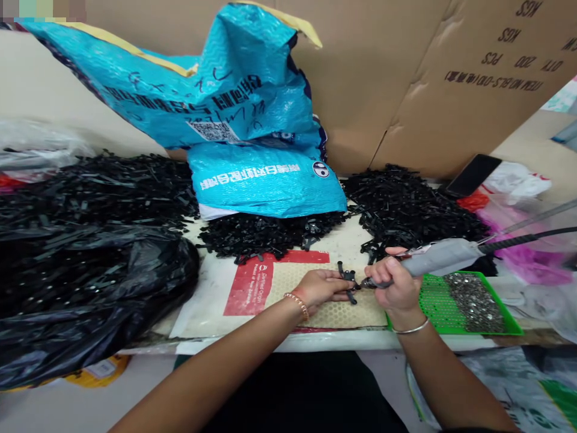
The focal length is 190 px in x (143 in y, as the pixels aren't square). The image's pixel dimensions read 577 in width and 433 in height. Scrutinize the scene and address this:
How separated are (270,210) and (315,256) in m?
0.186

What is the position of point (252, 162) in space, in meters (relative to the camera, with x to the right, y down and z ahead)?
(-0.074, -0.153, 0.413)

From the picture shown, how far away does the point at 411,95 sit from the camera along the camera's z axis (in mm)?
390

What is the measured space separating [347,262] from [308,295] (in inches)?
6.97

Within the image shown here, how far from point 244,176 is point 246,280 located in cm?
29.2

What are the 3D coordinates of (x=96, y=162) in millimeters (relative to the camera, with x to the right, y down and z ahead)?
(-451, -172, 516)

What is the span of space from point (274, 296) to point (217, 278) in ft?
0.439

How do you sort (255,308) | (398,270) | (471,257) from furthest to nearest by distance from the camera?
(255,308) > (398,270) > (471,257)

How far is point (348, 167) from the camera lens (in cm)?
62.4

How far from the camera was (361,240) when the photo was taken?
0.485m

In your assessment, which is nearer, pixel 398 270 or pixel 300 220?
pixel 398 270

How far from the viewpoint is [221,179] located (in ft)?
1.377

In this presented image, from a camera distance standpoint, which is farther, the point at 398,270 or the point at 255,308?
the point at 255,308

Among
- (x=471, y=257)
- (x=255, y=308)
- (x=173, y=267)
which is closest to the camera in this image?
(x=471, y=257)

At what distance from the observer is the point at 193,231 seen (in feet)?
1.674

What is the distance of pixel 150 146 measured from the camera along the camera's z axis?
0.634m

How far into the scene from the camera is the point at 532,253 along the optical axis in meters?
0.357

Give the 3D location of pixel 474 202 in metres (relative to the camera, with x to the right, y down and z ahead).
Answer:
(0.583, -0.060, 0.513)

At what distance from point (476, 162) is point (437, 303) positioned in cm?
83.7

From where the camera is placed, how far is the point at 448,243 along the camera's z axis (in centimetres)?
20.2

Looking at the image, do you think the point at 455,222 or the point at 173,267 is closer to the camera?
the point at 173,267

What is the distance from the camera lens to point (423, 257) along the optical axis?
22.7 centimetres

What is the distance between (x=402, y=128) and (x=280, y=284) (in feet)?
1.953
